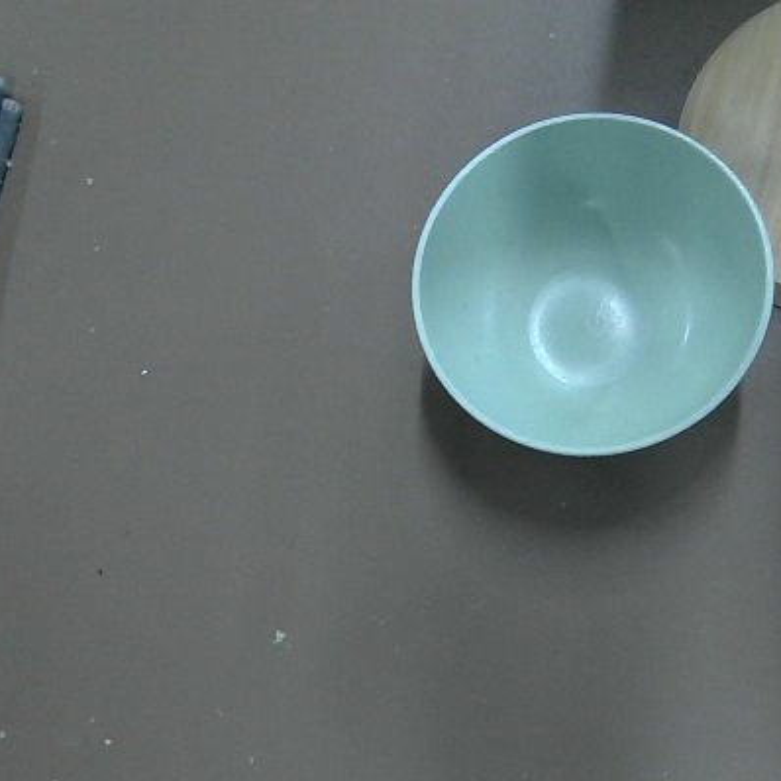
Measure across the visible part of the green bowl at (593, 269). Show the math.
Physical span ≈ 13.4 cm
Opposite edges: (413, 284), (772, 284)
Span in pixels = 772 − 413 = 359 px
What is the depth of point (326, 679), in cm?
38.6
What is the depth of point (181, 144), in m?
0.437
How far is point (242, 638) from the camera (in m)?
0.394
